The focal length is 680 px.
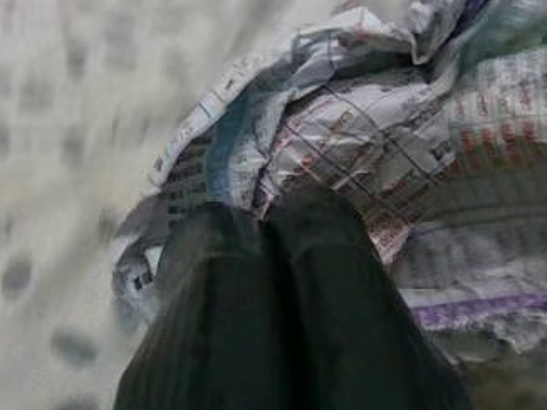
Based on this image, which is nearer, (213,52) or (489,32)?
(489,32)

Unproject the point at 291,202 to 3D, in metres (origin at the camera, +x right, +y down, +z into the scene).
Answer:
(0.003, 0.000, 0.104)

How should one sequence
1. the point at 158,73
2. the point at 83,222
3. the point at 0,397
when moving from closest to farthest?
the point at 0,397, the point at 83,222, the point at 158,73

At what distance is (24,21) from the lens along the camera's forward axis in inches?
6.42

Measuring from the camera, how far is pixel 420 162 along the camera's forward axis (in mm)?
114

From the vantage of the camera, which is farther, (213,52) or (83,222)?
(213,52)

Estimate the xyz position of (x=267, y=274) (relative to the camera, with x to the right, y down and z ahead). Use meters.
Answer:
(-0.001, 0.008, 0.077)

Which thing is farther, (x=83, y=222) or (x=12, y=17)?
(x=12, y=17)

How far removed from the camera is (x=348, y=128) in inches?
4.35

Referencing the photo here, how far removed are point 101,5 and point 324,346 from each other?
0.135m

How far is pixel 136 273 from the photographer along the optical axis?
0.117m

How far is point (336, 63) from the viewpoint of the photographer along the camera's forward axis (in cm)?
11.2

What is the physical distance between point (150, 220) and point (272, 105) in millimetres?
28

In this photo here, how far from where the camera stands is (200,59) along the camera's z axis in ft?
0.554

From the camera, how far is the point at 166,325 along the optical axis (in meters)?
0.070

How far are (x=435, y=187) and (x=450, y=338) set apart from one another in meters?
0.025

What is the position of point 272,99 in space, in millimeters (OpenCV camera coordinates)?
(0, -17, 112)

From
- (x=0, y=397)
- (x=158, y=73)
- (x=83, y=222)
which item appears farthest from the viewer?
(x=158, y=73)

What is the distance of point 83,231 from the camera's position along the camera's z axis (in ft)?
0.424

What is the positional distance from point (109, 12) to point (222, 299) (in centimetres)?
12.6

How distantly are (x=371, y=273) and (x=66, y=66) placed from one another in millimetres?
107

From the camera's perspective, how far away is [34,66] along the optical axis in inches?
6.07
